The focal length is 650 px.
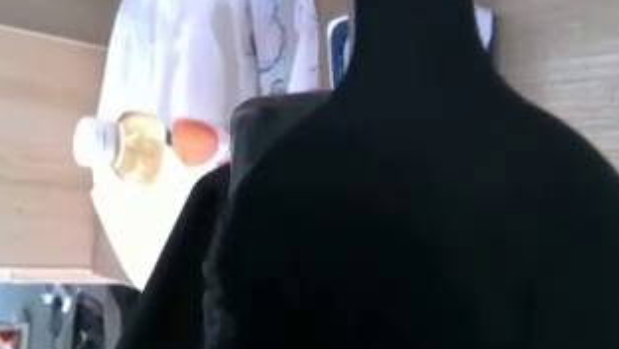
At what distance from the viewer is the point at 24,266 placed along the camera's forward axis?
2.893 ft

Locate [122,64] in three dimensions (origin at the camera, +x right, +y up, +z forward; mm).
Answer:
(-172, 101, 597)

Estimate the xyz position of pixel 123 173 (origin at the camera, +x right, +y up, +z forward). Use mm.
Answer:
(-152, 1, 526)

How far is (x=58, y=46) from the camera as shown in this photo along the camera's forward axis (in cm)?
91.0

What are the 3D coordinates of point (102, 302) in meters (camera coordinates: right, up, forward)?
(-0.676, -0.417, 2.066)

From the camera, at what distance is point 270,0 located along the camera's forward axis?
0.63 metres

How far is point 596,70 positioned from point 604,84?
1.0 centimetres

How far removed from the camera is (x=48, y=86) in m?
0.90

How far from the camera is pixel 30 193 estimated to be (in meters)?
0.89

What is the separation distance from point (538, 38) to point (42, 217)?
0.72 metres

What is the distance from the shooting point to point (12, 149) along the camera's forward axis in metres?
0.87

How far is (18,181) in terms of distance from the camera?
0.88 meters

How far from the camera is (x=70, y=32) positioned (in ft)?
2.97

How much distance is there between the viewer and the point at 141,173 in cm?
52.4
